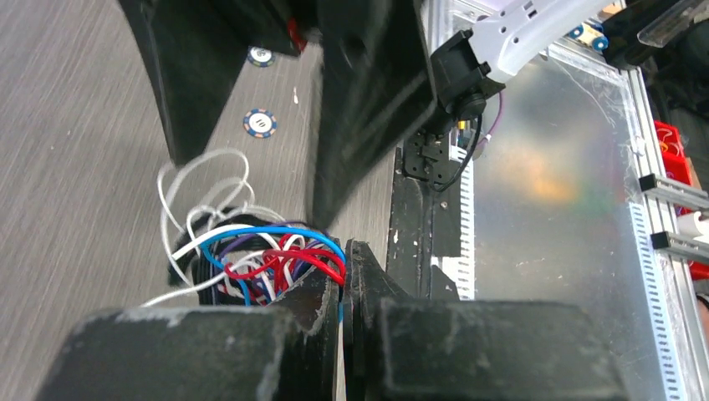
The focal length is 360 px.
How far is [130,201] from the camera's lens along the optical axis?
1.231 ft

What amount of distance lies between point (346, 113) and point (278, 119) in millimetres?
362

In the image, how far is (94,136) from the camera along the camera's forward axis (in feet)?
1.259

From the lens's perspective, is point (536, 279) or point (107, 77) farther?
point (536, 279)

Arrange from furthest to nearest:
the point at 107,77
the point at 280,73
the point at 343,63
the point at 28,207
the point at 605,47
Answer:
1. the point at 605,47
2. the point at 280,73
3. the point at 107,77
4. the point at 28,207
5. the point at 343,63

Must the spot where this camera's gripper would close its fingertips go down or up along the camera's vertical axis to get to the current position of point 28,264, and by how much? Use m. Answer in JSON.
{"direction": "down", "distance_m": 0.040}

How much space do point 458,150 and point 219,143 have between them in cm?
34.2

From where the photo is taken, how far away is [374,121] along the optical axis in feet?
0.484

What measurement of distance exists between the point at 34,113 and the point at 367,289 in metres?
0.452

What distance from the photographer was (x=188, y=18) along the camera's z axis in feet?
0.551

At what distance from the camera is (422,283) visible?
0.459 meters

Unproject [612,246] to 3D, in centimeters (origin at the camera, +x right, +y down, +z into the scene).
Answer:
(43.4, 7.7, 60.1)

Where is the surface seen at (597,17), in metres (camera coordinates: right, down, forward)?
(0.548, -0.416, 0.807)

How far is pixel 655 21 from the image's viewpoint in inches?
28.22

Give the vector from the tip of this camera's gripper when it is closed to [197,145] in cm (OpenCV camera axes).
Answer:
(-8.2, -4.9, 4.7)

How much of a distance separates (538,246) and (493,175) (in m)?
0.126

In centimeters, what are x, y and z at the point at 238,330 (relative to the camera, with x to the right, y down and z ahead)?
(-1.1, 1.2, 3.3)

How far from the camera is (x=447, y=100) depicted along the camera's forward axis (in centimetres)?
44.9

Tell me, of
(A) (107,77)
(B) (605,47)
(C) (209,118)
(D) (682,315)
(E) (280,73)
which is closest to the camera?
(C) (209,118)

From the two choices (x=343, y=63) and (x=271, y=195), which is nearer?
(x=343, y=63)

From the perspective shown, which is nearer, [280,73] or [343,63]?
[343,63]

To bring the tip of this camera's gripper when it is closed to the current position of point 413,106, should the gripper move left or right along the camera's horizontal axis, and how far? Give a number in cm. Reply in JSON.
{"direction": "right", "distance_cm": 2.9}

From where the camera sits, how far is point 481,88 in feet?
1.386

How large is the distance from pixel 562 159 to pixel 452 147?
0.231 m

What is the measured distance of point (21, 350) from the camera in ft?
1.012

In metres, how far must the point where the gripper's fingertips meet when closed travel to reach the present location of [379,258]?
0.308

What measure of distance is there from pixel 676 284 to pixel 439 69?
1.926ft
